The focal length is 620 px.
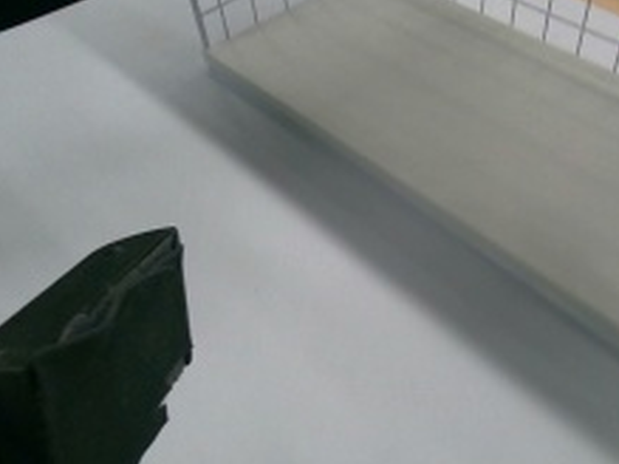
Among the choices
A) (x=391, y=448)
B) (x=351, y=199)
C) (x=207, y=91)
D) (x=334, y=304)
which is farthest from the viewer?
(x=207, y=91)

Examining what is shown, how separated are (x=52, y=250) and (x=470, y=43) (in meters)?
0.265

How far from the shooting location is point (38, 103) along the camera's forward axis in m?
0.413

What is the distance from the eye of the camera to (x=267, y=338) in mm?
275

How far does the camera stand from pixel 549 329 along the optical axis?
25.4 cm

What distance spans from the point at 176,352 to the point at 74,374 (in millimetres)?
24

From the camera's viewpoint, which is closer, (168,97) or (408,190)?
(408,190)

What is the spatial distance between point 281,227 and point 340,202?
1.31 inches

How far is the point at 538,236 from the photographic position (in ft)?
0.881

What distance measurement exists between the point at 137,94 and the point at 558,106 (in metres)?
0.259

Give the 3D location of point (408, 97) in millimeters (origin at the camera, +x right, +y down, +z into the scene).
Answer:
(57, -77, 346)

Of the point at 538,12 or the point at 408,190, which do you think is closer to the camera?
the point at 408,190

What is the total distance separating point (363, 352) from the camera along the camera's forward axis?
0.861 ft

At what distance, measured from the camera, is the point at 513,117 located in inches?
12.76

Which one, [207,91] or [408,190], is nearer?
[408,190]

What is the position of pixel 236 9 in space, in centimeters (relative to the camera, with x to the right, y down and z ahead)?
(-5.0, -15.7, 44.3)

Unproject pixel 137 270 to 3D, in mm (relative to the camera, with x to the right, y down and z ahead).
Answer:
(-22, 5, 84)

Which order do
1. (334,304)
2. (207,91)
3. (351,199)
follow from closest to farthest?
(334,304) → (351,199) → (207,91)

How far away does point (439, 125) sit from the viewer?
32.7 cm

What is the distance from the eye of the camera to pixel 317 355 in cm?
26.5

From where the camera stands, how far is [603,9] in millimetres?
402

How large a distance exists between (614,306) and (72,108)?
335 mm

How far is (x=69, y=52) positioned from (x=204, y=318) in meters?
0.259
